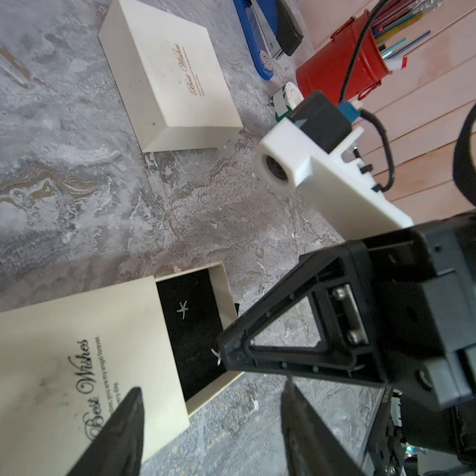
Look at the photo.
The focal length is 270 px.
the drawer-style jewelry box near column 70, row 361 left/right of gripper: Left.
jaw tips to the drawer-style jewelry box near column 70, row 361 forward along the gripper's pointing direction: 0.017m.
